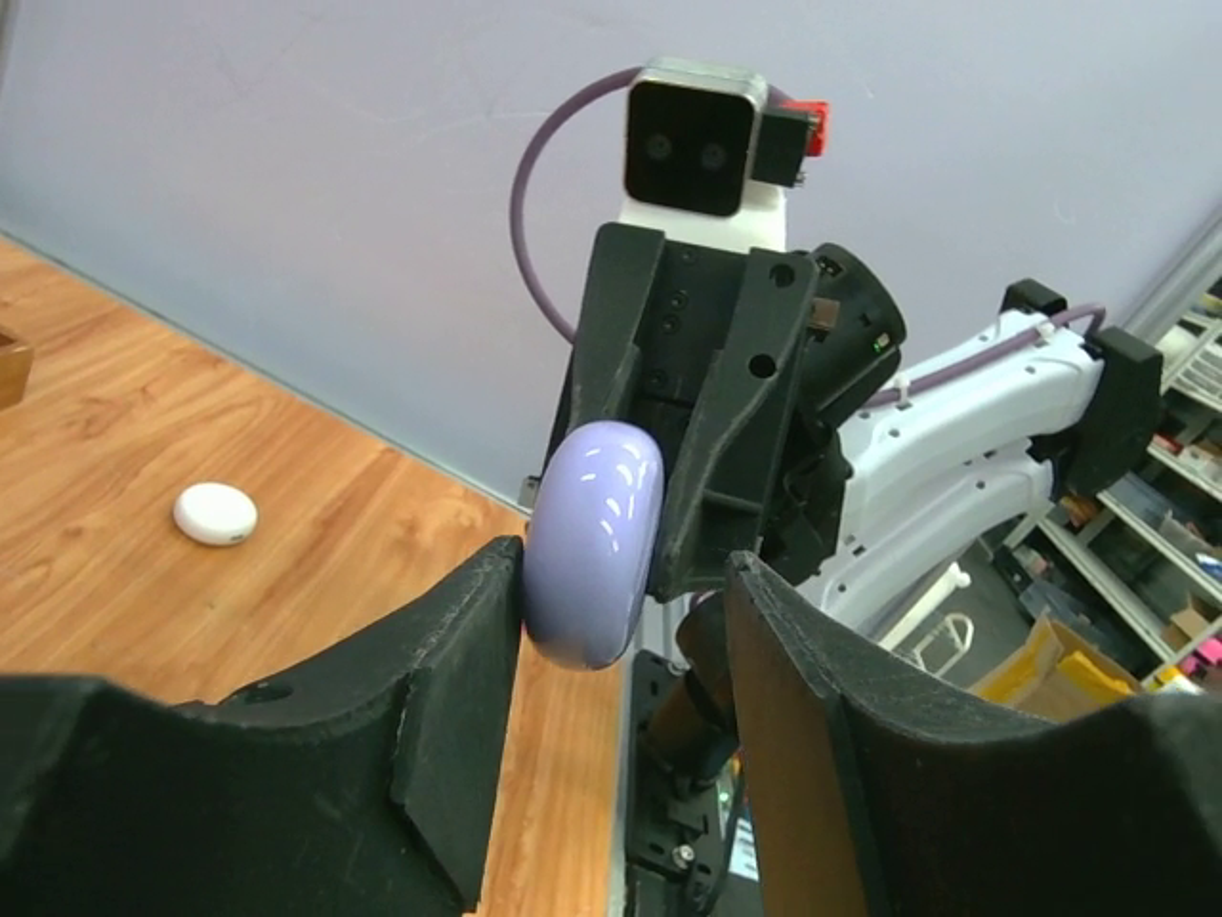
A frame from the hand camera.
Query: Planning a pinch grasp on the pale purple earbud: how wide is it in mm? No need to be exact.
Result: 22 millimetres.
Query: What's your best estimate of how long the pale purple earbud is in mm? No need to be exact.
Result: 44 millimetres.
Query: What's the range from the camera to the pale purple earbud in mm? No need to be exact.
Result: 127 millimetres.
